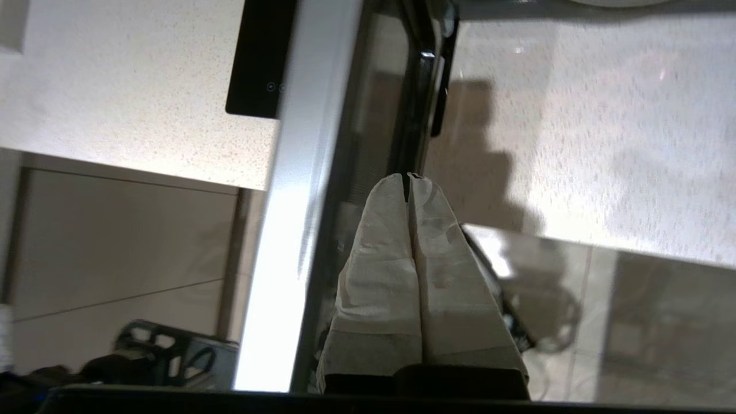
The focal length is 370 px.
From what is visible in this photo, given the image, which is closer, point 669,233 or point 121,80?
point 669,233

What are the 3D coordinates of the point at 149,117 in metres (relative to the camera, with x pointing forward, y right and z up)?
(0.560, -0.337, 0.138)

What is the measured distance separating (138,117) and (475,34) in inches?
19.91

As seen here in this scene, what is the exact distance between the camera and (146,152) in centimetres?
56.1

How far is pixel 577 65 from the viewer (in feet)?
1.311

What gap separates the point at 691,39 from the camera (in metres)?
0.373

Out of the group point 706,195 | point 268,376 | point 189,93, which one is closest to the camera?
point 268,376

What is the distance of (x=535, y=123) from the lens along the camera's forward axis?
1.343 ft

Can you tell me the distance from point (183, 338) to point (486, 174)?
43.2 cm

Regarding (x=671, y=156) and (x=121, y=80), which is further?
(x=121, y=80)

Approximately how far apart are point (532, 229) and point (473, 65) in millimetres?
199

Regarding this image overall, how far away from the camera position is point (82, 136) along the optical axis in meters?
0.604

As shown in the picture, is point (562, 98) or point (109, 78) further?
point (109, 78)

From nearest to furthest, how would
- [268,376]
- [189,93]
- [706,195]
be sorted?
1. [268,376]
2. [706,195]
3. [189,93]

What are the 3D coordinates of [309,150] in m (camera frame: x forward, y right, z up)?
(0.163, -0.027, 0.025)

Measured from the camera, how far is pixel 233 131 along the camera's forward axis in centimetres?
51.4

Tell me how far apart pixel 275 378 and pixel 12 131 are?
0.806 meters

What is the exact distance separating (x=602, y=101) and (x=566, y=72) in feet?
0.164

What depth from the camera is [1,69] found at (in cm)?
66.3

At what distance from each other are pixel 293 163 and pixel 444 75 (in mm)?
329

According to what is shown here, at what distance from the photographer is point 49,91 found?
24.73 inches

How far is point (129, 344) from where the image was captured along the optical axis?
18.27 inches

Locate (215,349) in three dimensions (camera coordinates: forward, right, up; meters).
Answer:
(0.470, -0.198, -0.181)
